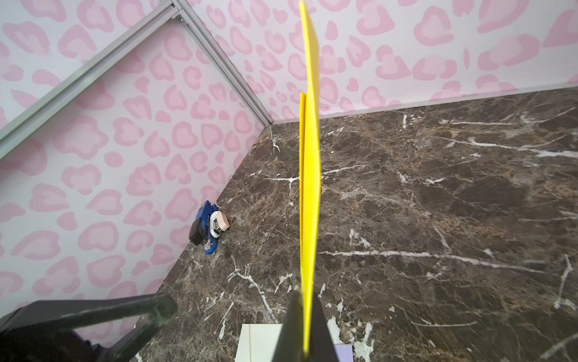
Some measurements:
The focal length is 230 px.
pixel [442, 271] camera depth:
28.4 centimeters
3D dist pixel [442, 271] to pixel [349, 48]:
42.3 centimeters
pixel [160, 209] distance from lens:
64.7 centimeters
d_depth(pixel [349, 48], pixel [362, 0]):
8.0 centimeters
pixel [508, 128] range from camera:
33.3 centimeters
